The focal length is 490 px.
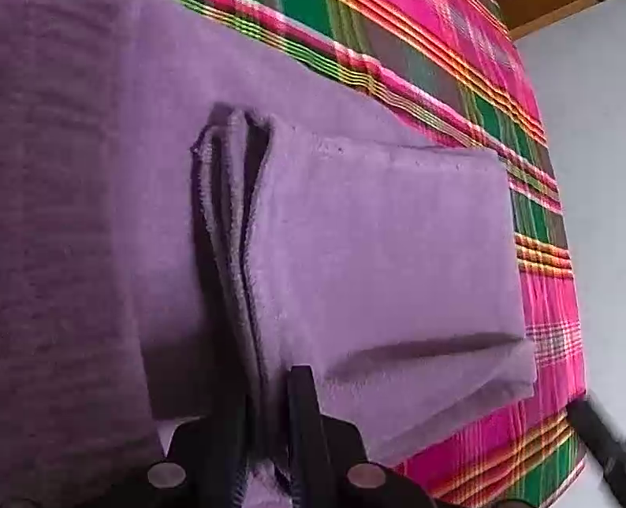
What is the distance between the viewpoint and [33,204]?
98 millimetres

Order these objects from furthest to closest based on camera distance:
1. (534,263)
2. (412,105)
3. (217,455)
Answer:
(534,263), (412,105), (217,455)

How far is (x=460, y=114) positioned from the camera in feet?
1.046

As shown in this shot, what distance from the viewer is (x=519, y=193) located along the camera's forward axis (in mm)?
372

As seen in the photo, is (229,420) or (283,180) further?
(283,180)

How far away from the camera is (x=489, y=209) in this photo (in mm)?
234

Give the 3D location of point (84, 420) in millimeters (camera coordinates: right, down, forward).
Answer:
(-51, 38, 97)

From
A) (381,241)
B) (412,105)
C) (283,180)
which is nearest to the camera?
(283,180)

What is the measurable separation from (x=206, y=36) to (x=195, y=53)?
0.011m

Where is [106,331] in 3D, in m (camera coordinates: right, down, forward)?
(-0.048, 0.018, 0.105)

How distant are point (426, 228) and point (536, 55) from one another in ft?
3.539

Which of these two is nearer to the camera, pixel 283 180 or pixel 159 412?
pixel 159 412

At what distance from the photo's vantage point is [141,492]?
0.072m

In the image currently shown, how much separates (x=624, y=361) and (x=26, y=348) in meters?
1.064

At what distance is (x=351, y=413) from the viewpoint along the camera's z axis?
0.496 feet

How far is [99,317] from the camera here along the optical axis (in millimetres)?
104

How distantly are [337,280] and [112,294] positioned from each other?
7.4 centimetres

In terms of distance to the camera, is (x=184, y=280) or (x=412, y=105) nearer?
(x=184, y=280)

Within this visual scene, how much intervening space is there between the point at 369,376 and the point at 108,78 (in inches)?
4.77

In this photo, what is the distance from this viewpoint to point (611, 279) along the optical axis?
88.8cm

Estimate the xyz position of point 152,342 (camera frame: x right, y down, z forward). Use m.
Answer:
(-0.040, 0.022, 0.116)

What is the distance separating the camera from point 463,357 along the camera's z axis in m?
0.194

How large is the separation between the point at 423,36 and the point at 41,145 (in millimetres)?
291
